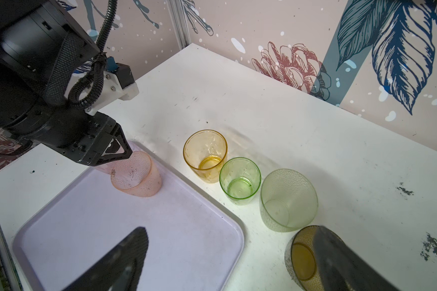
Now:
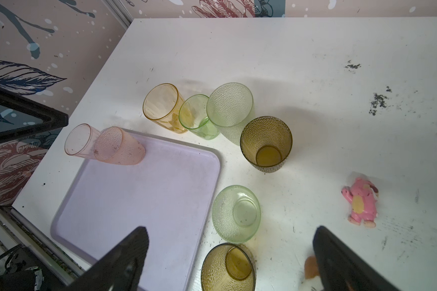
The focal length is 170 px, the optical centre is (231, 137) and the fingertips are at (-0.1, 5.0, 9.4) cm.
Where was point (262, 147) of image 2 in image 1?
[296, 243]
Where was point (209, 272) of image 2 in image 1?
out of view
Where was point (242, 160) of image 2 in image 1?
[269, 248]
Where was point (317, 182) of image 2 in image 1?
out of view
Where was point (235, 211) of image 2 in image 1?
out of view
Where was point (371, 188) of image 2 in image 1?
out of view
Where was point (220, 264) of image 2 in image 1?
out of view
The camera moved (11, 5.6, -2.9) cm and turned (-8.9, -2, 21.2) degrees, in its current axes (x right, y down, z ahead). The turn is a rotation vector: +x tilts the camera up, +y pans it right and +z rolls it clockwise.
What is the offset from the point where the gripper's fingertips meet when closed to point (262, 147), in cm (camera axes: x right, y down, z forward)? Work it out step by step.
Same point in image 1: (296, 243)
Lens distortion: small
Corrected for the turn = (296, 243) rotated by (8.9, 2, -21.2) degrees = (326, 182)
Disparity in x = 326 − 262 = 64 px
Pixels from centre = 326 − 231 = 95 px
Depth = (focal length × move right − pixels from centre × move ahead) / disparity = (170 × 11 − 95 × (-2.9)) / 64 = (1870 − (-275.5)) / 64 = 2145.5 / 64 = 33.5 cm
Right of the camera ≈ 6.2 cm
Down from the camera ≈ 1.7 cm
From the fingertips = (right, down, depth) − fingertips = (6.2, 1.7, 33.5) − (-0.1, 5.0, 9.4) = (6.3, -3.3, 24.1) cm
If I closed now, would that point be between the fingertips? no
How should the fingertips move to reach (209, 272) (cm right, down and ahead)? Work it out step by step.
Same point in image 1: out of view, so can't triangulate
Estimated depth ≈ 24.5 cm
Right of the camera ≈ -3.2 cm
Down from the camera ≈ 18.3 cm
From the fingertips = (right, down, depth) − fingertips = (-3.2, 18.3, 24.5) − (-0.1, 5.0, 9.4) = (-3.1, 13.3, 15.1) cm
If I closed now, would that point be between the fingertips? no
